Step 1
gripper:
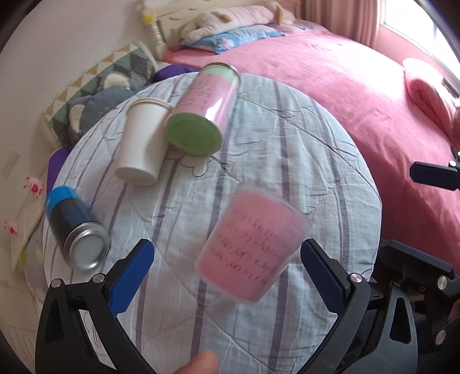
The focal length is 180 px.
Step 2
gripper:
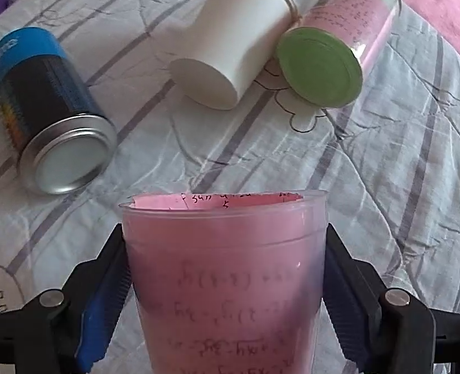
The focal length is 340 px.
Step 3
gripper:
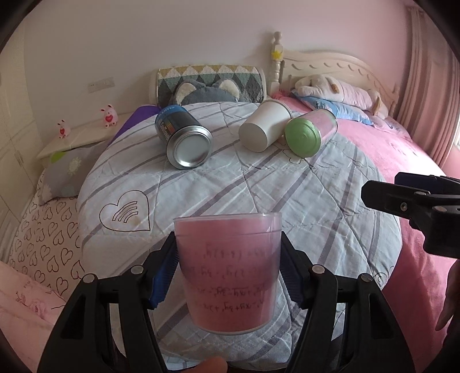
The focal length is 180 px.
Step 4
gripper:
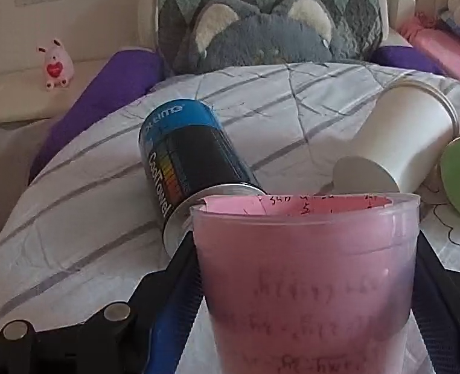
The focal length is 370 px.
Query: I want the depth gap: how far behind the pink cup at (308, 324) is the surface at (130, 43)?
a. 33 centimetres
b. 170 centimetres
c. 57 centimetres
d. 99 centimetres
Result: d. 99 centimetres
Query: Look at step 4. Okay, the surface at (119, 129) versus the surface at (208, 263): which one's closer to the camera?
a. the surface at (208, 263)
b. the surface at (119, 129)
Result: a. the surface at (208, 263)
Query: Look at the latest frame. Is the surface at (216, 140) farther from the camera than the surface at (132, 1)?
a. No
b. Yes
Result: a. No
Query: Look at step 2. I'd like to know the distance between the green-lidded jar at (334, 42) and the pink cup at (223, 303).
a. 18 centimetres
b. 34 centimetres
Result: a. 18 centimetres
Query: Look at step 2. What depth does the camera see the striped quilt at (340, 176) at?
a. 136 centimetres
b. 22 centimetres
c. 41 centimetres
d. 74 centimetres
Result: b. 22 centimetres
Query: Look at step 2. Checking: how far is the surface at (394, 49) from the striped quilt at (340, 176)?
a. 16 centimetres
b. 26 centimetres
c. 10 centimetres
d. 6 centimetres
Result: a. 16 centimetres
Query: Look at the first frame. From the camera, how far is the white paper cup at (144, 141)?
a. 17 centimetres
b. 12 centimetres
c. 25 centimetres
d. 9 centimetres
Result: a. 17 centimetres
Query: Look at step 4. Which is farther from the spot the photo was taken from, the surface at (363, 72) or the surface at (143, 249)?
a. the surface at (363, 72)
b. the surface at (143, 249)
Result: a. the surface at (363, 72)
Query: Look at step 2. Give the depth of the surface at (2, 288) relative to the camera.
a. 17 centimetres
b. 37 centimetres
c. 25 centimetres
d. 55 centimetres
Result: a. 17 centimetres
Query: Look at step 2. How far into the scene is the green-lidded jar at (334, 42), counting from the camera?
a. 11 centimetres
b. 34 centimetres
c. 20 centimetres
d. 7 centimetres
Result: c. 20 centimetres
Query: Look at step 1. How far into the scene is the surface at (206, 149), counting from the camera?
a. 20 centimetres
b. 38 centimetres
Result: a. 20 centimetres
